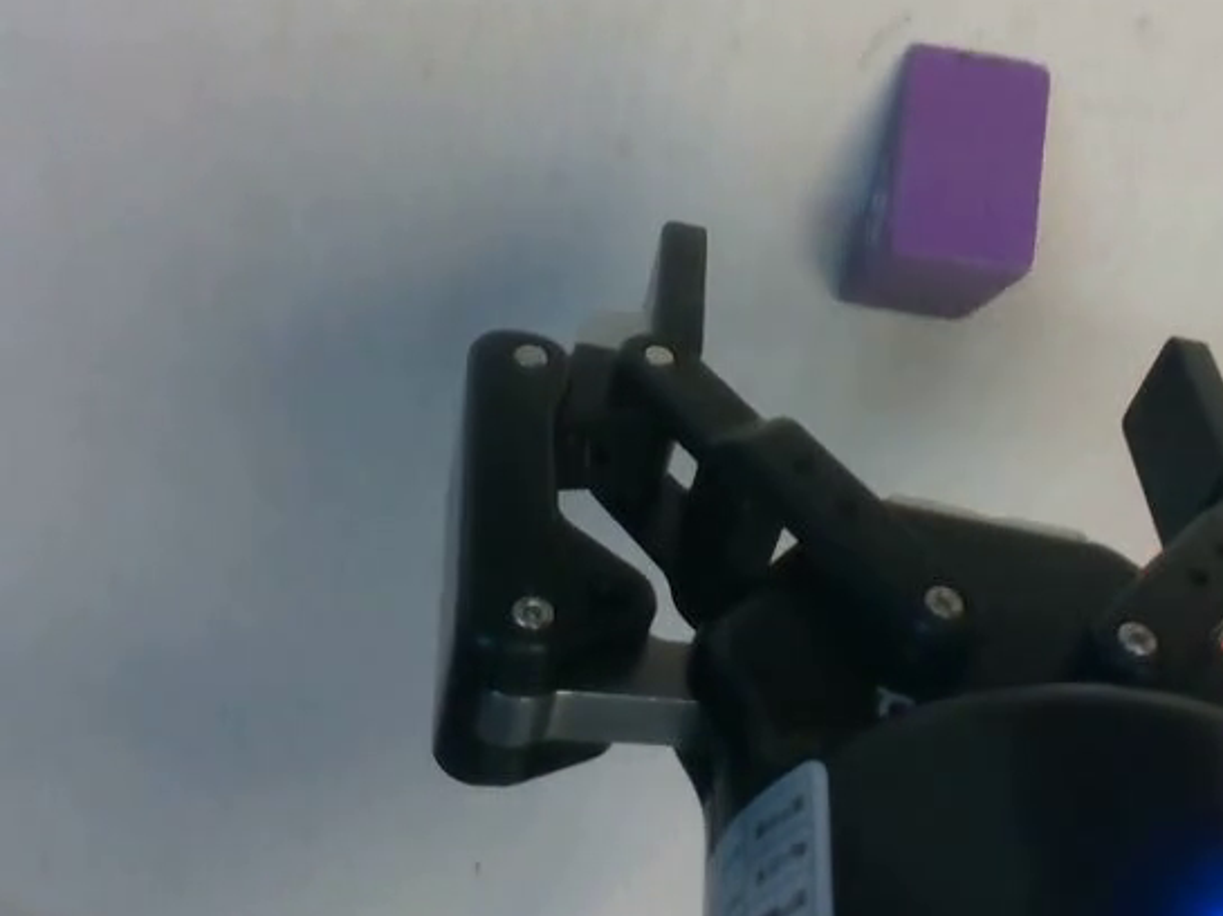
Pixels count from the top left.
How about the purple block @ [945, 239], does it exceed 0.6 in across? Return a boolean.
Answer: true
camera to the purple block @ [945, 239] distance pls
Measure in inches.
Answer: roughly 10.2 in
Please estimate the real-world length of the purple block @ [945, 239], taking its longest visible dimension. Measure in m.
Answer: roughly 0.053 m
